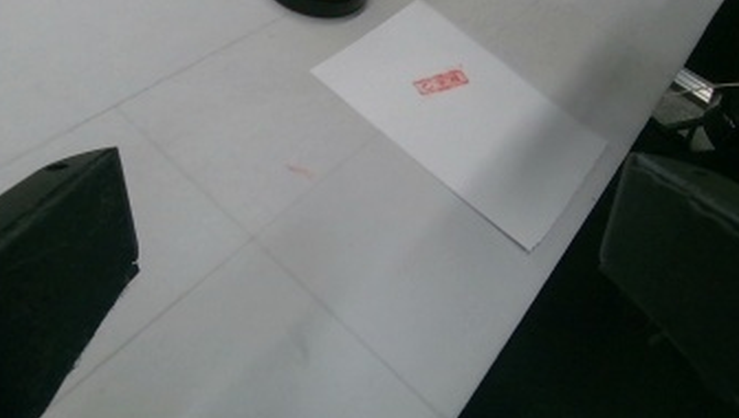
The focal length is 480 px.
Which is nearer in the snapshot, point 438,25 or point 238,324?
point 238,324

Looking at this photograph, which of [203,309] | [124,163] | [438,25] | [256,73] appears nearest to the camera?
[203,309]

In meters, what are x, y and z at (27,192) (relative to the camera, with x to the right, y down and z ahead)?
(-0.049, -0.002, 0.065)

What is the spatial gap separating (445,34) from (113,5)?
7.62 inches

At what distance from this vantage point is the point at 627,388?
22.9 centimetres

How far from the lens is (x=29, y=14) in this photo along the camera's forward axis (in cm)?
22.5

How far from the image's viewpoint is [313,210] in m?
0.214

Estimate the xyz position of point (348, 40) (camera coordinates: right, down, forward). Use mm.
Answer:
(-13, -98, 279)

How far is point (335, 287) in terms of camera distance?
7.81 inches

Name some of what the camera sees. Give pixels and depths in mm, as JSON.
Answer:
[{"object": "sheet", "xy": [458, 117], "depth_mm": 270}, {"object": "red rectangular imprint", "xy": [440, 82], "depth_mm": 281}]

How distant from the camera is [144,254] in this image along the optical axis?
7.17 inches

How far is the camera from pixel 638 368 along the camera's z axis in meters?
0.235

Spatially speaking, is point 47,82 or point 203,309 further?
point 47,82

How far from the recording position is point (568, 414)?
8.50 inches

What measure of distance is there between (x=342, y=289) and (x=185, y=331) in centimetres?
6.3

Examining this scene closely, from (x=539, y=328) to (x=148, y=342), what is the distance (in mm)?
171

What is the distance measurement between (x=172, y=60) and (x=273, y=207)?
98 mm

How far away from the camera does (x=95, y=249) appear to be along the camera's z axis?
73 millimetres
